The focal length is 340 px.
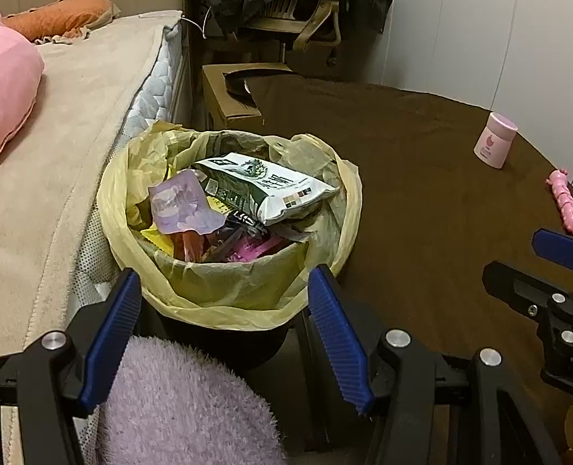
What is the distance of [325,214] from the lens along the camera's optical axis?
294mm

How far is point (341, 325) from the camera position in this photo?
0.092 m

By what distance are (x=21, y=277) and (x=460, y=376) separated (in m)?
0.269

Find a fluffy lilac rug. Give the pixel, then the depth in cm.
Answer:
(193,441), 20.1 cm

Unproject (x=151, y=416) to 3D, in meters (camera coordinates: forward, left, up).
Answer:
(0.203, 0.089, -0.136)

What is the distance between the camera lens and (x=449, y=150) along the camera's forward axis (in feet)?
1.404

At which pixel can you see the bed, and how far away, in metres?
[49, 193], 0.261 metres

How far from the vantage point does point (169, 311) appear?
0.803ft

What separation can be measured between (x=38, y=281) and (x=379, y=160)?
35.1 centimetres

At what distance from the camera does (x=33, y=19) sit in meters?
0.696

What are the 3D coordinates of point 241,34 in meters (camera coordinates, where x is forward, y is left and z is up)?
(1.151, 0.150, 0.770)

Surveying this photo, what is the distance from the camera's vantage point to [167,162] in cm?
34.1

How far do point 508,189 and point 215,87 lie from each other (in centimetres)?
87.4

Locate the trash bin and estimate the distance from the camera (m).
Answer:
(231, 303), 0.261 m

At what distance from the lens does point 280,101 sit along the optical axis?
0.460 m

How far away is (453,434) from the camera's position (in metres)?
0.071

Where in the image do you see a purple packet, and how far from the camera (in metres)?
(180,206), 0.305 metres

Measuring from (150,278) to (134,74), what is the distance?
17.03 inches

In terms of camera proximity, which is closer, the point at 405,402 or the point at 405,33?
the point at 405,402

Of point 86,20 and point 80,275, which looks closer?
point 80,275

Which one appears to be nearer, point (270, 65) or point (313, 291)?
point (313, 291)

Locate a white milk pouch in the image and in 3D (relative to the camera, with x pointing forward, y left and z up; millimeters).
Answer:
(264, 184), at (304, 19, 44)
